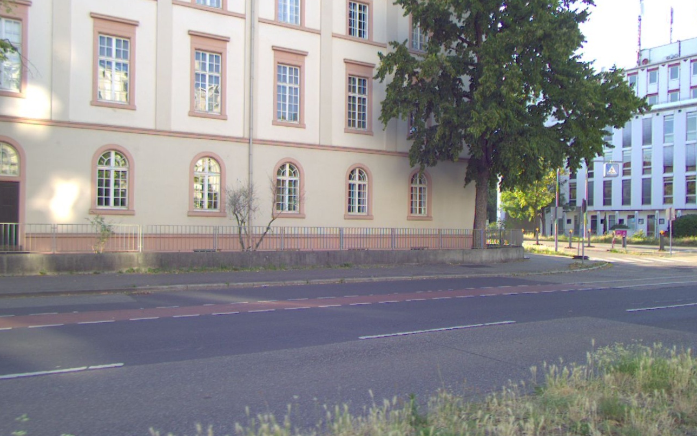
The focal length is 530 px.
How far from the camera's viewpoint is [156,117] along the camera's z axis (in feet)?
65.5

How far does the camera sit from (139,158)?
19618 millimetres

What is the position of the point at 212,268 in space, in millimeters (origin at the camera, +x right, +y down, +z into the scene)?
(-4172, 1491, 16061)

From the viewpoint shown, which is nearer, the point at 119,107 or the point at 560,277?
the point at 560,277

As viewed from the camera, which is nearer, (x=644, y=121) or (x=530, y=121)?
(x=530, y=121)

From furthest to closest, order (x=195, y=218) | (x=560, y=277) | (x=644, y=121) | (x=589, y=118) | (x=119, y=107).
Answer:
(x=644, y=121)
(x=589, y=118)
(x=195, y=218)
(x=119, y=107)
(x=560, y=277)

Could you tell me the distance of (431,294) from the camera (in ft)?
38.8

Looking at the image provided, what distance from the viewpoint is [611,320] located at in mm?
8569

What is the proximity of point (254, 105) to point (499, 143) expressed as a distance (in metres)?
10.1

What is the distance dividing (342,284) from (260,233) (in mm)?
6301

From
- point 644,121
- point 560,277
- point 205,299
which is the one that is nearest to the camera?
point 205,299

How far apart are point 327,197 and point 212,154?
5.51m

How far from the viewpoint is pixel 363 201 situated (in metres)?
25.0

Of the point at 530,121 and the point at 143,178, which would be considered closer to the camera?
the point at 143,178

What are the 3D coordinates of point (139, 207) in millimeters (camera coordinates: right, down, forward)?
(-7861, -398, 19614)

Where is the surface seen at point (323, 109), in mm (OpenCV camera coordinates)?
(-1141, -4649, 23749)

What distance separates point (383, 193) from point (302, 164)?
14.7ft

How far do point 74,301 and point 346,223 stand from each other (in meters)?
15.2

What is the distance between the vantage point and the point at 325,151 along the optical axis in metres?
23.8

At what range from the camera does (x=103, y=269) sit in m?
15.0

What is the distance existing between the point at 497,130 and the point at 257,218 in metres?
10.3

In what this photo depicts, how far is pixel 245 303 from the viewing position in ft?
33.7

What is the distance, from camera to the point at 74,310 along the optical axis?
357 inches
